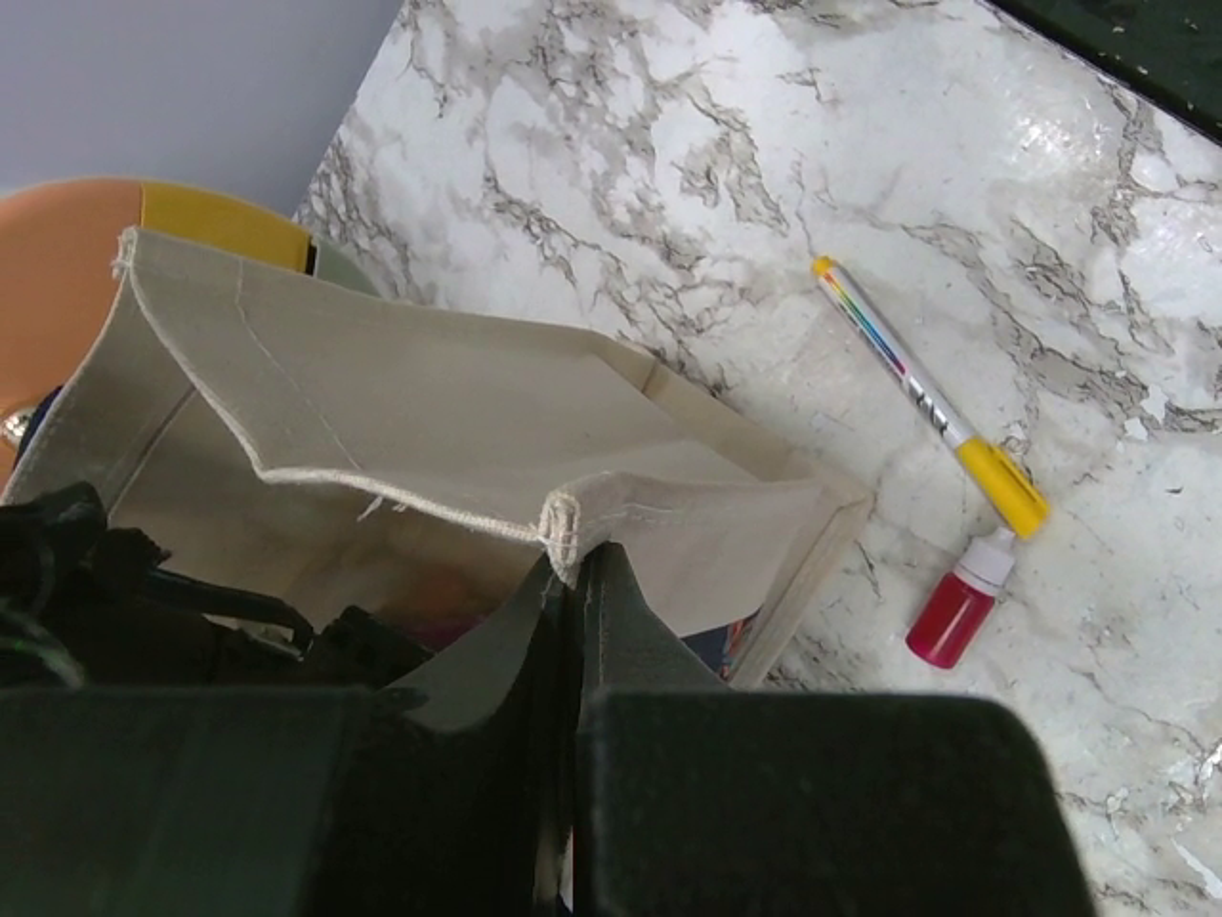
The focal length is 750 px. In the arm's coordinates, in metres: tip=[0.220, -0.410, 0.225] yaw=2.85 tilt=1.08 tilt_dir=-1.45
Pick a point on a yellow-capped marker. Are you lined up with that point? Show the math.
Yellow-capped marker: pixel (1003, 482)
Going straight down, the gripper lands at: (681, 553)
Offset right in the picture ≈ 0.044 m
Offset up in the picture ≈ 0.021 m
Picture right, in the arm's axes = (cos(yaw), sin(yaw)) = (cos(2.85), sin(2.85)) = (-0.958, 0.287)
Picture up, in the arm's axes = (-sin(yaw), cos(yaw)) = (-0.287, -0.958)
Move = offset right · picture right + offset up · picture up = 0.044 · (-0.958, 0.287) + 0.021 · (-0.287, -0.958) = (-0.048, -0.007) m
Target = tip + move = (0.220, -0.410) + (-0.048, -0.007) = (0.172, -0.417) m
Length of the move = √((-0.048)² + (-0.007)²) = 0.049 m
Lined up (within 0.02 m)? 0.049 ≥ 0.02, so no
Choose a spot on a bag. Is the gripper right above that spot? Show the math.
Bag: pixel (329, 447)
Going straight down, the gripper lands at: (681, 553)
Offset right in the picture ≈ -0.053 m
Offset up in the picture ≈ 0.024 m
Picture right, in the arm's axes = (cos(yaw), sin(yaw)) = (cos(2.85), sin(2.85)) = (-0.958, 0.287)
Picture up, in the arm's axes = (-sin(yaw), cos(yaw)) = (-0.287, -0.958)
Move = offset right · picture right + offset up · picture up = -0.053 · (-0.958, 0.287) + 0.024 · (-0.287, -0.958) = (0.044, -0.038) m
Target = tip + move = (0.220, -0.410) + (0.044, -0.038) = (0.264, -0.448) m
Length of the move = √(0.044² + (-0.038)²) = 0.058 m
Lined up (within 0.02 m)? 0.058 ≥ 0.02, so no
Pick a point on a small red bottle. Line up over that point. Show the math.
Small red bottle: pixel (957, 610)
Going straight down, the gripper lands at: (681, 553)
Offset right in the picture ≈ 0.028 m
Offset up in the picture ≈ -0.028 m
Picture right, in the arm's axes = (cos(yaw), sin(yaw)) = (cos(2.85), sin(2.85)) = (-0.958, 0.287)
Picture up, in the arm's axes = (-sin(yaw), cos(yaw)) = (-0.287, -0.958)
Move = offset right · picture right + offset up · picture up = 0.028 · (-0.958, 0.287) + (-0.028) · (-0.287, -0.958) = (-0.019, 0.035) m
Target = tip + move = (0.220, -0.410) + (-0.019, 0.035) = (0.201, -0.375) m
Length of the move = √((-0.019)² + 0.035²) = 0.040 m
Lined up before moving (within 0.02 m)? 0.040 ≥ 0.02, so no
